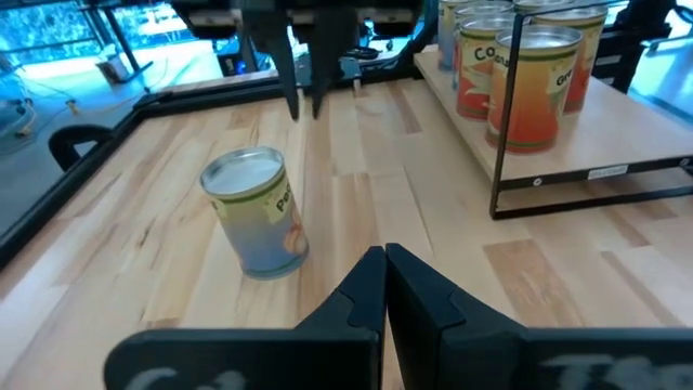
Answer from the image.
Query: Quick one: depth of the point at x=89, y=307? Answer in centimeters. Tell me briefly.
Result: Depth: 31.4 centimetres.
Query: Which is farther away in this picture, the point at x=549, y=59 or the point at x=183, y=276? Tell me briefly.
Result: It's the point at x=183, y=276.
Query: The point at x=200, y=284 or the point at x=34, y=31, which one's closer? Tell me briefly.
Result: Pretty sure it's the point at x=200, y=284.
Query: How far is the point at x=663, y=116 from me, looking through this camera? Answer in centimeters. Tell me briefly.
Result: The camera is 35.5 centimetres from the point at x=663, y=116.
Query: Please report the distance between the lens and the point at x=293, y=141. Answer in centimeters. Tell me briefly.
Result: The depth is 51.8 centimetres.
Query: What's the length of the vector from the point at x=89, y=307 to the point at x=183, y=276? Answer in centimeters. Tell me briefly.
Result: Estimated: 8.4 centimetres.
